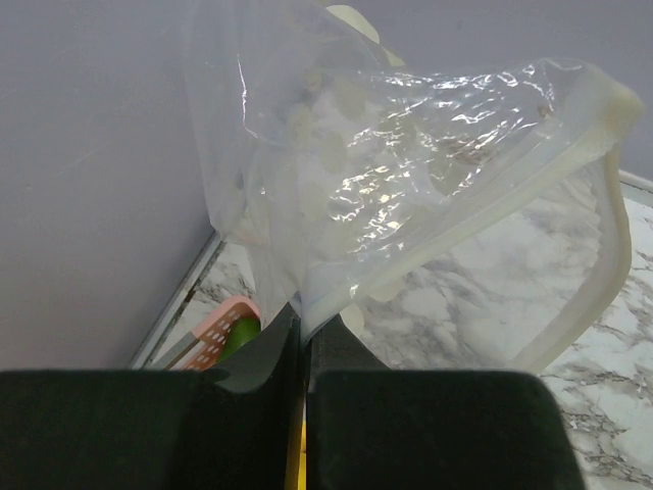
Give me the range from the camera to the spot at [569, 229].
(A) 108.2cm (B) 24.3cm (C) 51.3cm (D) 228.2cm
C
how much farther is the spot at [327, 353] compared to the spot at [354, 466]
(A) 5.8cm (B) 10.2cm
A
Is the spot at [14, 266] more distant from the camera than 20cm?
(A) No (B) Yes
B
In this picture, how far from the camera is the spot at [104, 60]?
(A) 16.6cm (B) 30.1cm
B
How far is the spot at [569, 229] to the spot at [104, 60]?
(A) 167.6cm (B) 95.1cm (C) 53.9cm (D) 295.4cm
C
